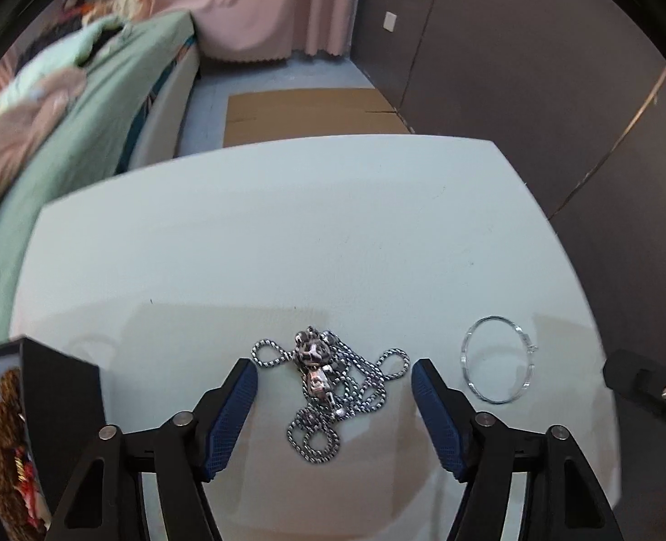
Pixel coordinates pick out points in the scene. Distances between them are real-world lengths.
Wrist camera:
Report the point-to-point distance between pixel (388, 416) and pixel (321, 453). ~35 mm
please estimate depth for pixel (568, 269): ~163 mm
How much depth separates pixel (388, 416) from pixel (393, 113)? ~895 mm
